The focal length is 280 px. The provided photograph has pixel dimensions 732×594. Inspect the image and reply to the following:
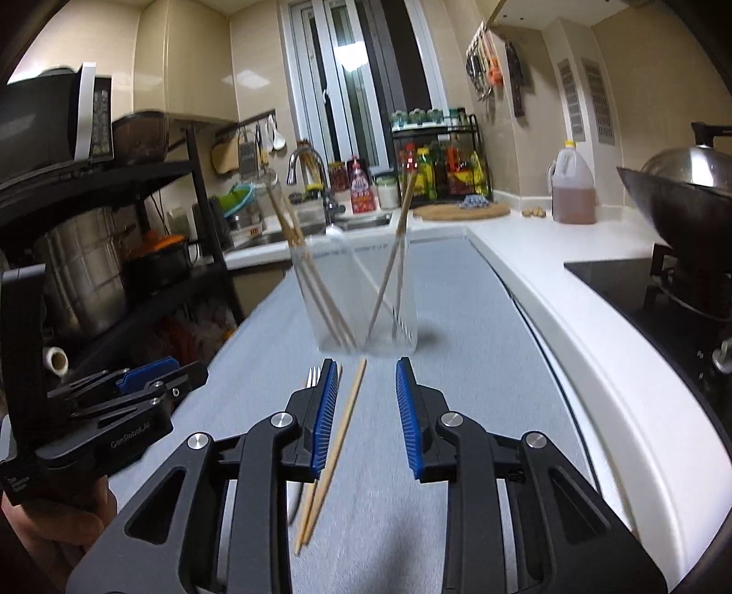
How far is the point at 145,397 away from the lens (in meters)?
0.112

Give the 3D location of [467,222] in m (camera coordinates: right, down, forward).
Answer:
(0.298, -0.222, 0.756)

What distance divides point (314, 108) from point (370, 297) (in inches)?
54.76

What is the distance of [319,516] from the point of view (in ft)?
0.554

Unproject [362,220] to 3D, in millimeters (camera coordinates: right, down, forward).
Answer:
(-13, -348, 1204)

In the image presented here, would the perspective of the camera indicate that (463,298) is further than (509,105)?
No

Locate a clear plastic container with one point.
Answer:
(361, 292)

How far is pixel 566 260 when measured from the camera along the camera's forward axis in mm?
403

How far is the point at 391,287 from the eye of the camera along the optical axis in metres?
0.328

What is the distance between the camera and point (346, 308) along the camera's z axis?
354 mm

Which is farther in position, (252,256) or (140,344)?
(252,256)

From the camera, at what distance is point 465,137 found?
1.061 m

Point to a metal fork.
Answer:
[314,375]

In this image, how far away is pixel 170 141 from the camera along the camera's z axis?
0.943 m

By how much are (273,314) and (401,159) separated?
0.934 metres

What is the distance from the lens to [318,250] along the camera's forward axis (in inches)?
12.68

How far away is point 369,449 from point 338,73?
1.611 m

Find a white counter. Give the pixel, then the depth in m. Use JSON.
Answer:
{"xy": [571, 283], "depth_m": 0.323}

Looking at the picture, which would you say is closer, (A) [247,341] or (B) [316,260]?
(B) [316,260]

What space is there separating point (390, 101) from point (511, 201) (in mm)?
819
